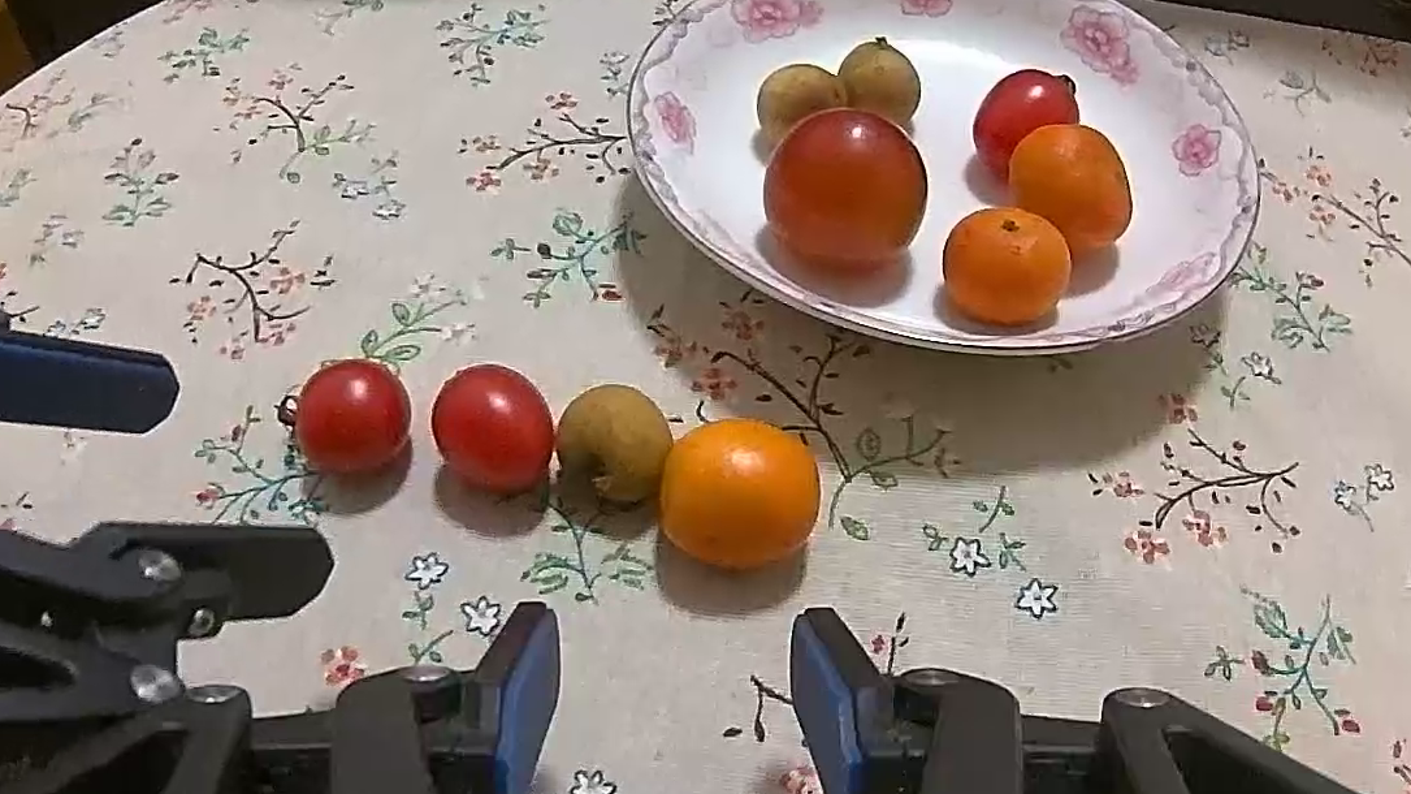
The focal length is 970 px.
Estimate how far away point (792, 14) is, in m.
0.312
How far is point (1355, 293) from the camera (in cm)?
24.9
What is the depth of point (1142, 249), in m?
0.249
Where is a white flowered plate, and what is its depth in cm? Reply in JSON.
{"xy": [969, 20], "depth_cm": 31.2}
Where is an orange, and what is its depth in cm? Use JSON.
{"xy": [738, 484], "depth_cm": 20.0}
